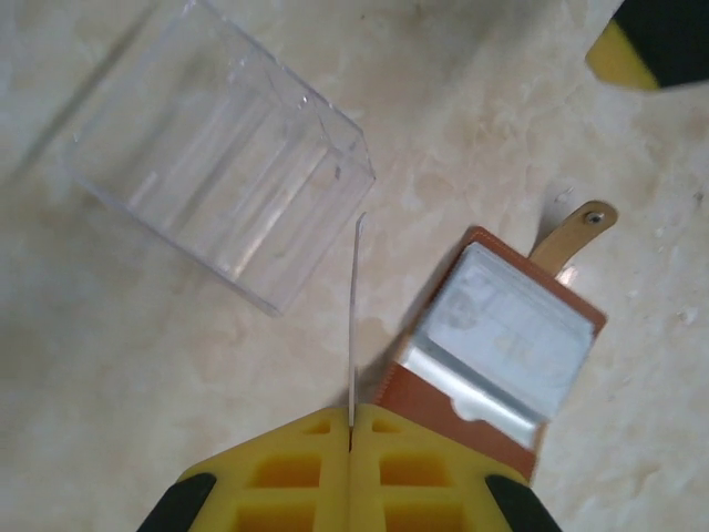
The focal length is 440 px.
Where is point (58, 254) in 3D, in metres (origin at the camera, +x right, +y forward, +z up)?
(-0.162, 0.242, 0.009)

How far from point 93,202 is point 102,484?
0.156 meters

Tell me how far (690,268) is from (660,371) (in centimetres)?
7.3

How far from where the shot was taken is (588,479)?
0.883 feet

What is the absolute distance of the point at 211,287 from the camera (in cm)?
25.1

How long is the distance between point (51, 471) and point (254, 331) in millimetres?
130

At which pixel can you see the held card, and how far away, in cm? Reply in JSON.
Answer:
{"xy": [352, 321], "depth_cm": 26.0}

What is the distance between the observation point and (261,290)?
25.4 cm

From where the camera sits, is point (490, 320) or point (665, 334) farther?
point (665, 334)

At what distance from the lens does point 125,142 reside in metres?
0.252

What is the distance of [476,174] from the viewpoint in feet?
0.913

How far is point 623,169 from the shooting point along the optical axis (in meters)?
0.292

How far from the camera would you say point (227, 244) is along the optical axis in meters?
0.254

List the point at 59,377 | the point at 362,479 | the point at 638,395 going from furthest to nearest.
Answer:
the point at 638,395
the point at 59,377
the point at 362,479

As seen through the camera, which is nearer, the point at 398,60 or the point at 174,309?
the point at 174,309

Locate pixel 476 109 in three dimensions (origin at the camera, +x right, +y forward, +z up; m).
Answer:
(0.084, 0.282, 0.104)

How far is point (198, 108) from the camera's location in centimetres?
25.9

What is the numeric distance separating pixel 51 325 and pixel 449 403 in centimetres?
22.7
